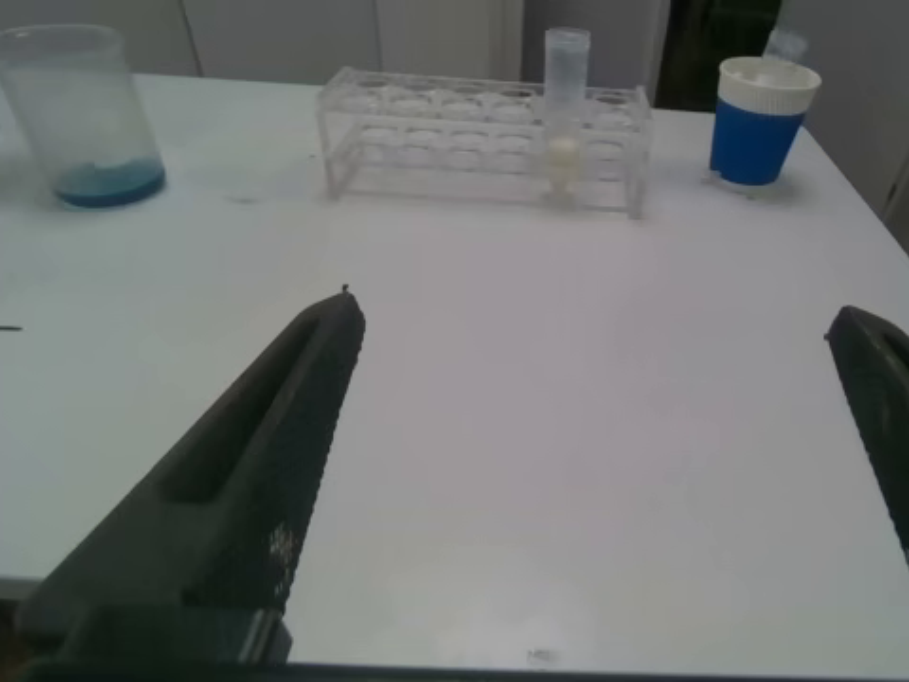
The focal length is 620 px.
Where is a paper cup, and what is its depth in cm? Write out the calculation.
Location: (766, 86)
Edges: (758, 185), (772, 58)
Span in pixels = √((772 - 758)² + (185 - 58)²) = 128 px
Physical span ≈ 9.8 cm
Distance from the camera = focal length × physical span / span in pixels = 620 × 9.8 / 128 = 47.5 cm
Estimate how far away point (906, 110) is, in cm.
143.6
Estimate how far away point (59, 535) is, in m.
0.24
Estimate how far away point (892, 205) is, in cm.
157.2
